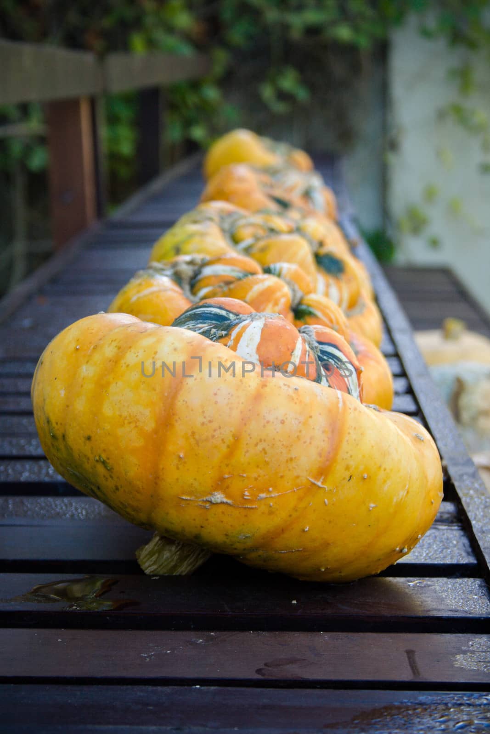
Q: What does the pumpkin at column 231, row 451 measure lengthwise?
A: Approximately 25.3 cm
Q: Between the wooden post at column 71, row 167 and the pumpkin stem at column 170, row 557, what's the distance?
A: Approximately 106.6 cm
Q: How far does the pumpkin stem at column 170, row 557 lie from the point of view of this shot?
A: Approximately 71.6 cm
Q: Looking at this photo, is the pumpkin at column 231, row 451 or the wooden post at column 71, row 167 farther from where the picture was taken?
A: The wooden post
